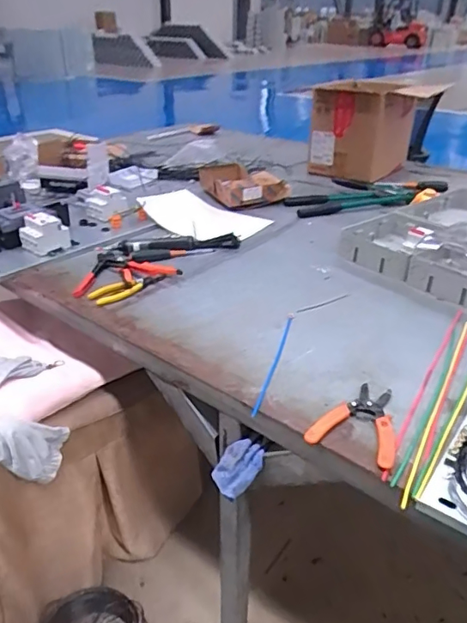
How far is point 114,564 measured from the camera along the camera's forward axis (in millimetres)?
1138

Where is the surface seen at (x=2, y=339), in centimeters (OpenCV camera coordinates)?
(-48.1, 5.9, 106.9)

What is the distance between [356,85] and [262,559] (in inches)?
58.50

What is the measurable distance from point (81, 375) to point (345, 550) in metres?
0.73

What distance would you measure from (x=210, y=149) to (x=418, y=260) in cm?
89.0

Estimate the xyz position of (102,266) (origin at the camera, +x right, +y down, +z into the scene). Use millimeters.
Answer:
(-257, -87, 1016)

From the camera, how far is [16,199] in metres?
1.09

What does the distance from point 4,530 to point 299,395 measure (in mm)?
561

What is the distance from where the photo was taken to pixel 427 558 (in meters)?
1.19

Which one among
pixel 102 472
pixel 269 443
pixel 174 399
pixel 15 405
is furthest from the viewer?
pixel 102 472

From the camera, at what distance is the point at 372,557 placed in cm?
118.5

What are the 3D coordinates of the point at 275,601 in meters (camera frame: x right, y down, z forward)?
(0.089, 0.608, 1.077)

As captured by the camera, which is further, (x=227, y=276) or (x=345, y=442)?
(x=227, y=276)

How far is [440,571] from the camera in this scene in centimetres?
116.4

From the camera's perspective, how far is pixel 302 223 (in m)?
1.30

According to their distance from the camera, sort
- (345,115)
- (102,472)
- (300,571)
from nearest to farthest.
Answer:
(102,472) < (300,571) < (345,115)

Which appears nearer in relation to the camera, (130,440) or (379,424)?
(379,424)

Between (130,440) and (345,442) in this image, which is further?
(130,440)

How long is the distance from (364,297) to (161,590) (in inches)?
29.78

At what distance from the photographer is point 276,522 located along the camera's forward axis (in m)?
1.23

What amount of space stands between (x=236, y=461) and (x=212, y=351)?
0.572 feet

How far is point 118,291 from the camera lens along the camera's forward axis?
94.5cm

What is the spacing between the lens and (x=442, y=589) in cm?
112.7
